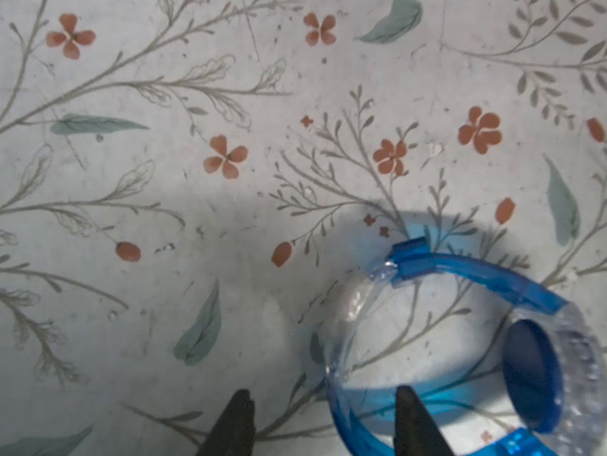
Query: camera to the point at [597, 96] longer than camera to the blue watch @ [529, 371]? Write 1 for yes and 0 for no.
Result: 1
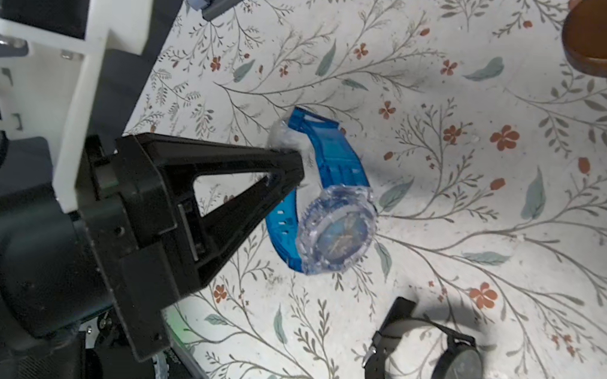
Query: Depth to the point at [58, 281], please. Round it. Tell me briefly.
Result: Maybe 16cm.
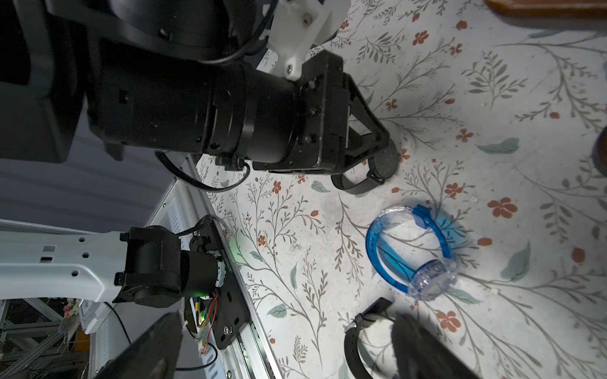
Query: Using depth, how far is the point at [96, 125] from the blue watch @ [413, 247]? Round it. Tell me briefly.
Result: Looks like 25cm.
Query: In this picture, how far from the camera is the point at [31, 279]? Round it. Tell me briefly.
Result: Roughly 21cm from the viewpoint.
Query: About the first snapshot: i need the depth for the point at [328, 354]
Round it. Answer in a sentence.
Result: It's about 12cm away.
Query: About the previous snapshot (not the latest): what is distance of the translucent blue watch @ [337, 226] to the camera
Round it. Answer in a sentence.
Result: The depth is 16cm.
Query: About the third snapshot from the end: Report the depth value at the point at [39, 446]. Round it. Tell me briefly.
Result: 12cm or so.
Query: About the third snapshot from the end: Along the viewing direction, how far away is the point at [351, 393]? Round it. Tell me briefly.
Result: 12cm, roughly.
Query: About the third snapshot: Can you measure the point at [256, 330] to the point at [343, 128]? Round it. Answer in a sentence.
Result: I get 29cm.
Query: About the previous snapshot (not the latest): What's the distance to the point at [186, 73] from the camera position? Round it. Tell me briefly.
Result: About 50cm.
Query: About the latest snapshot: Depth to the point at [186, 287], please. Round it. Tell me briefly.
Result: 32cm.
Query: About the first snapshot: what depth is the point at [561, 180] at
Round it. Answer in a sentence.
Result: The depth is 13cm.
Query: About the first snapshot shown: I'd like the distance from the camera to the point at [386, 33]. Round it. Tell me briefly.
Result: Close to 12cm.
